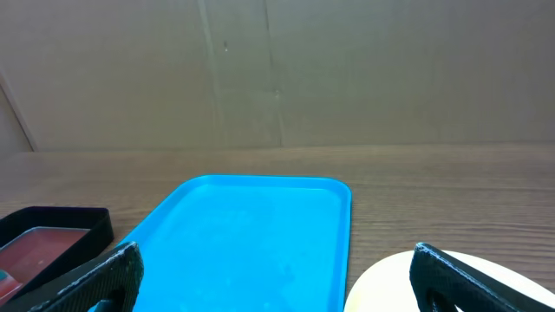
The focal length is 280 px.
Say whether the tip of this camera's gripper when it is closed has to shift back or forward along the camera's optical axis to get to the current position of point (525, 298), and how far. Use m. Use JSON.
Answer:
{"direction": "back", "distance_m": 0.035}

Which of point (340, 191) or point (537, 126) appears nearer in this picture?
point (340, 191)

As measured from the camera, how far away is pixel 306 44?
54.8 cm

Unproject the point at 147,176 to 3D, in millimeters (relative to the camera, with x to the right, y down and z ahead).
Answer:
(-272, 46, 600)

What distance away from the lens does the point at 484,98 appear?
1.655 ft

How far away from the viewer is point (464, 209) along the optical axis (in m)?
0.372

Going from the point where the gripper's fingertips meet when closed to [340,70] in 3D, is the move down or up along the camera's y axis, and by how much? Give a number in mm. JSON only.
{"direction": "up", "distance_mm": 200}

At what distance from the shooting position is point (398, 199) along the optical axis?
41.1 centimetres

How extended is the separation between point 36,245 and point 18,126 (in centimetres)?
66.3

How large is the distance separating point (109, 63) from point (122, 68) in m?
0.038

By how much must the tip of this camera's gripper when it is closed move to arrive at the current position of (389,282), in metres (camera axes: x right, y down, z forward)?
(0.107, 0.084, 0.166)

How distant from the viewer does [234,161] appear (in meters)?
0.612

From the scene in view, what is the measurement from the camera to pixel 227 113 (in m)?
0.655

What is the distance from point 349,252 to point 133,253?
287mm

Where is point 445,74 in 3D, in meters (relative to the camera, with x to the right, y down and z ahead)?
(0.308, -0.145, 0.506)

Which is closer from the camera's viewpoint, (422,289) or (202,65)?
(422,289)

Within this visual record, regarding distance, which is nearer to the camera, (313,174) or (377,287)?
(377,287)

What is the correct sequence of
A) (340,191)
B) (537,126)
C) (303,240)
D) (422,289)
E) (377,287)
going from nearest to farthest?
(422,289)
(377,287)
(303,240)
(340,191)
(537,126)

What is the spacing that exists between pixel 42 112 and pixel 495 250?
107.5 cm

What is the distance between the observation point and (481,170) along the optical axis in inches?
17.69

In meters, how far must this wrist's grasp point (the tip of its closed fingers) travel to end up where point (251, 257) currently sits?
0.263

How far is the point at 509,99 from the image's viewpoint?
49.5 centimetres

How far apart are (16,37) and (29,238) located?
0.599 metres

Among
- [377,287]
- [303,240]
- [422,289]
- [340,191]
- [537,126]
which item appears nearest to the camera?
[422,289]

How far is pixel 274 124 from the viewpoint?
2.081 feet

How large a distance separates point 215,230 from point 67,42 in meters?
0.651

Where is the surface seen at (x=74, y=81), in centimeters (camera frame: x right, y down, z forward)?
(-53.1, -19.3, 73.6)
